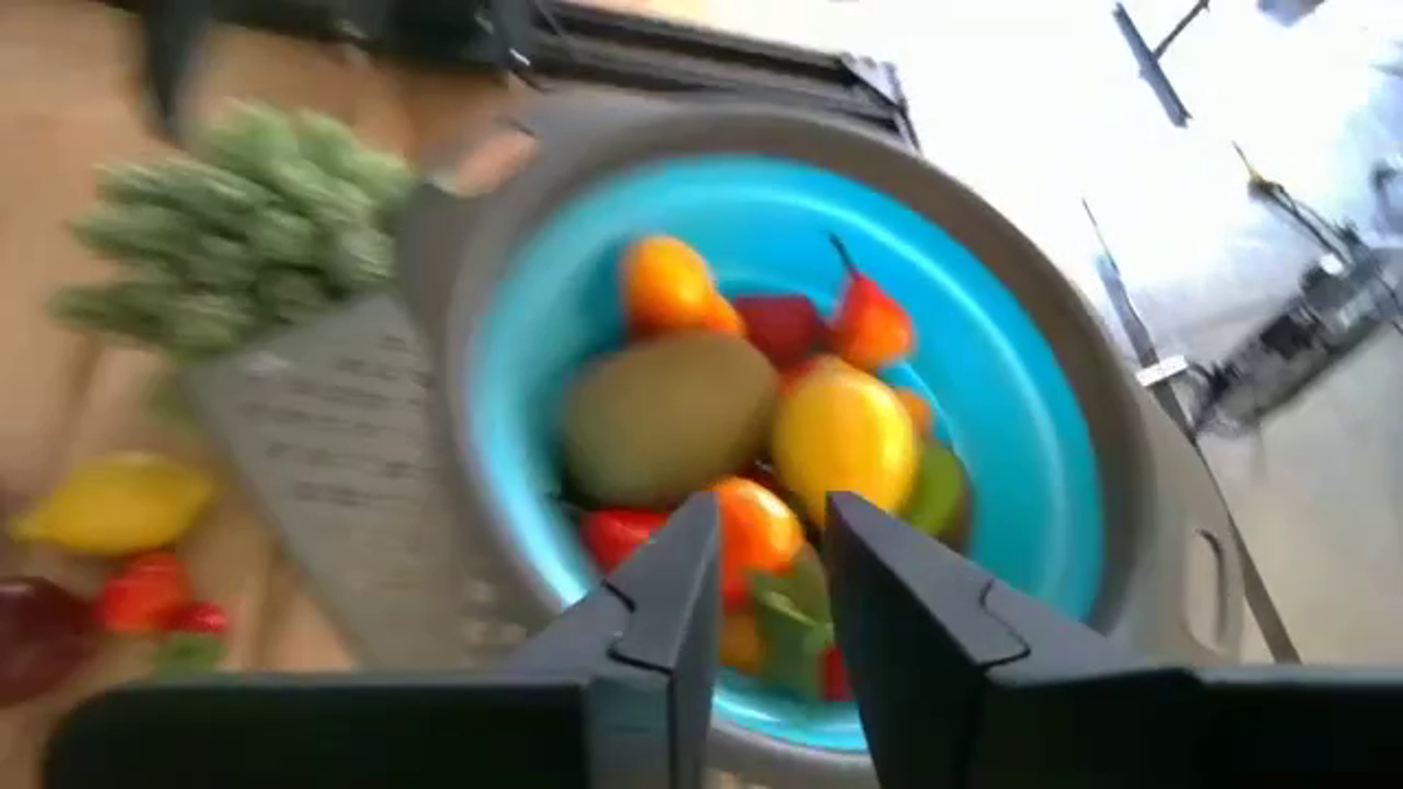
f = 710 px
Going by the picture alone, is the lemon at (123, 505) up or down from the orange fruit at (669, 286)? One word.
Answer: down
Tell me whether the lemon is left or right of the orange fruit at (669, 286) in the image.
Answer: left
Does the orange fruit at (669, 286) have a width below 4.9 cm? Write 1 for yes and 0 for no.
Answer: 1
